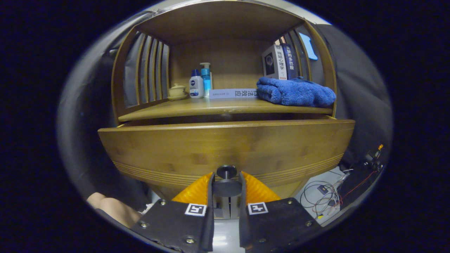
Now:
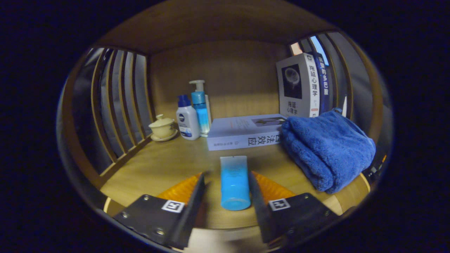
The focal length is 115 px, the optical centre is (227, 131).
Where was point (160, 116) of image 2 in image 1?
[176, 84]
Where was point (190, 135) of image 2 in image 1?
[197, 94]
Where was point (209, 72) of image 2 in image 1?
[213, 58]
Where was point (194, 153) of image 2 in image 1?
[199, 100]
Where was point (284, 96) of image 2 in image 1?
[266, 75]
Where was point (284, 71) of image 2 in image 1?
[265, 58]
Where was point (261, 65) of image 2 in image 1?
[250, 55]
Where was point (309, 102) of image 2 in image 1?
[278, 73]
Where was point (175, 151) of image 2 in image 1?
[186, 101]
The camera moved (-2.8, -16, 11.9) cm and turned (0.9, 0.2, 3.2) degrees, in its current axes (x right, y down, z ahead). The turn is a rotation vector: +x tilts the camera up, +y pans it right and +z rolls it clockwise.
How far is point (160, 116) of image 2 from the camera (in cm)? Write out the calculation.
Match in image 1: (176, 84)
Lens distortion: too large to triangulate
Estimated depth ≈ 29.8 cm
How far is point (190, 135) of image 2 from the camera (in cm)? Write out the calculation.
Match in image 1: (197, 94)
Lens distortion: too large to triangulate
Estimated depth ≈ 29.5 cm
